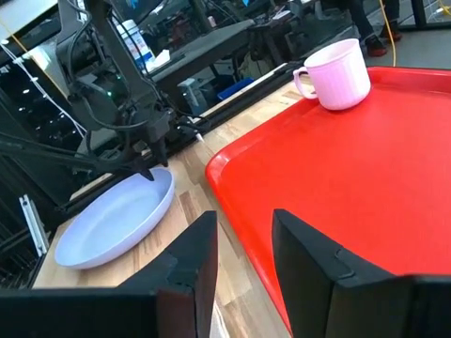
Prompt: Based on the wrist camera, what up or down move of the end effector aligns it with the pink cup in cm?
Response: Aligning the fingers with the pink cup, as seen in the wrist camera, takes a vertical move of 3.7 cm up.

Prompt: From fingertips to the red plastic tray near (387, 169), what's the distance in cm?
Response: Distance from the fingertips to the red plastic tray: 30.4 cm.

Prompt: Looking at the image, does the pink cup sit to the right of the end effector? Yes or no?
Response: Yes.

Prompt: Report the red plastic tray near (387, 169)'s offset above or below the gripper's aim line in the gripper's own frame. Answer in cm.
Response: The up/down offset of the red plastic tray near (387, 169) from the tool axis, in the tool frame, is 6.6 cm down.

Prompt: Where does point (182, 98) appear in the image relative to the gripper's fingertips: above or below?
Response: Point (182, 98) appears above the gripper's fingertips in the image.

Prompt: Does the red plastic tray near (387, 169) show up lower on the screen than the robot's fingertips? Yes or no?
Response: No.

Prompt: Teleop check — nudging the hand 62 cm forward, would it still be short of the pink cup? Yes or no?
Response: No.

